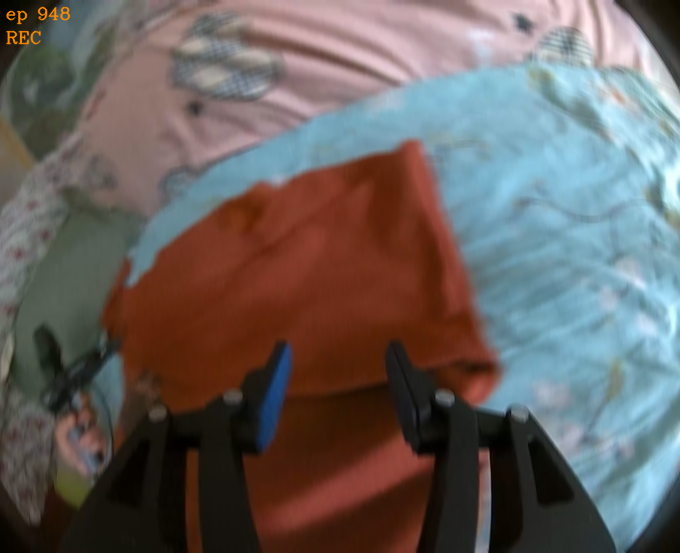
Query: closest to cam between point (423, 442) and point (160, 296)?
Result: Point (423, 442)
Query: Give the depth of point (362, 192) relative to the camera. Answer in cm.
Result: Around 24.1 cm
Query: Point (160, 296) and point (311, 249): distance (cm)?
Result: Around 28.0 cm
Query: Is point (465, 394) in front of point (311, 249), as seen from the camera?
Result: Yes
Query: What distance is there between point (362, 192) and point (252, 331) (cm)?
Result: Around 17.1 cm
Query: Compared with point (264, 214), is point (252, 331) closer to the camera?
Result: Yes
